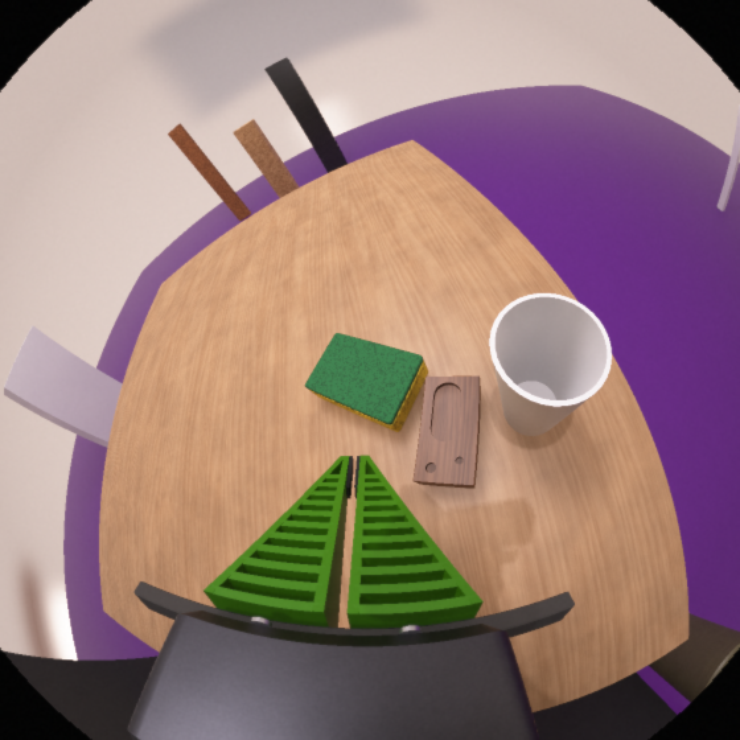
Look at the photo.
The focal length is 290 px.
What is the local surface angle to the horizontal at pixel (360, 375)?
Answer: ~0°
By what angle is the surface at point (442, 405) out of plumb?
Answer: ~89°
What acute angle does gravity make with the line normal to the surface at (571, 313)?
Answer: ~83°
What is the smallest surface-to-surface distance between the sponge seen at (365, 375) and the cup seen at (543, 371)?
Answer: ~8 centimeters
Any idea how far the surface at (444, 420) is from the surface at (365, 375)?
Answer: ~9 centimeters
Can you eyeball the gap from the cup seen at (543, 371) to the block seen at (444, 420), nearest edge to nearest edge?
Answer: ~2 centimeters
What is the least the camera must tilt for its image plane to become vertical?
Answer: ~54°
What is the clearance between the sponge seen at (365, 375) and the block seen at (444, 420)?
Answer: ~1 centimeter
